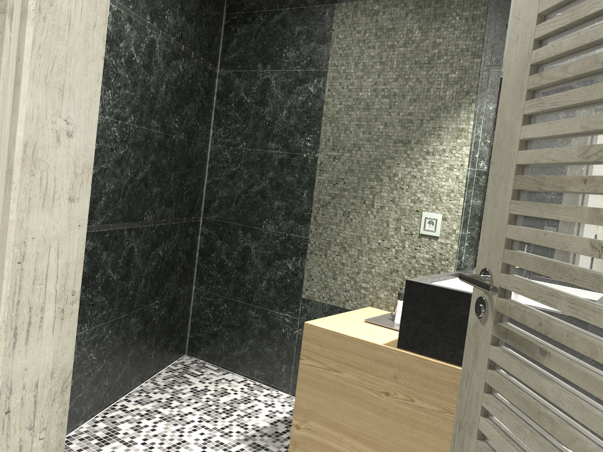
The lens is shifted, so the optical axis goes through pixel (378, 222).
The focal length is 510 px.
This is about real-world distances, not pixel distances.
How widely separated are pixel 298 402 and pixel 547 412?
69.3 inches

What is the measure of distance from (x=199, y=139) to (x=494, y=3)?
2.21 m

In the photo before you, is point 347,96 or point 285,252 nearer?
point 347,96

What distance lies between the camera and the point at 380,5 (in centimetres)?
318

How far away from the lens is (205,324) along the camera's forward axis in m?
3.90

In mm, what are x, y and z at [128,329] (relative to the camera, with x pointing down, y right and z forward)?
(644, -1498, 3074)

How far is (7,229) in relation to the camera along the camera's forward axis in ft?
2.14

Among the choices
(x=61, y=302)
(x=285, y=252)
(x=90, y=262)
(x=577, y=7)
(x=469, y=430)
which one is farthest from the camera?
(x=285, y=252)

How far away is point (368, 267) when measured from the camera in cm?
318

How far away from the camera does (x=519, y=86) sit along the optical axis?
4.56ft

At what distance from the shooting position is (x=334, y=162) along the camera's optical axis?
333cm

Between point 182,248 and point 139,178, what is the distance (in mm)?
827

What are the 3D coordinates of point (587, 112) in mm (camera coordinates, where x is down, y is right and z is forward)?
(-244, 464, 1139)

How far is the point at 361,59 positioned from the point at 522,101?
2062mm

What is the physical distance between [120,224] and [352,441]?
1.71 metres

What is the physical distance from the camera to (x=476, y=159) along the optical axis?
2.85 metres

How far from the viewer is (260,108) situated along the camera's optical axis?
144 inches

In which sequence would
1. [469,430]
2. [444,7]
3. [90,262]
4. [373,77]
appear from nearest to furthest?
[469,430]
[90,262]
[444,7]
[373,77]

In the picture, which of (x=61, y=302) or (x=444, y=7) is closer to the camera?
(x=61, y=302)

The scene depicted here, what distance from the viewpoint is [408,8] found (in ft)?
10.1

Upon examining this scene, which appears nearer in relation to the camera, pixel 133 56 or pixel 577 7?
pixel 577 7

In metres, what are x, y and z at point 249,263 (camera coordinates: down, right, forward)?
(0.30, -0.93, 3.68)

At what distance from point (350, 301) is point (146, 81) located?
1754 millimetres
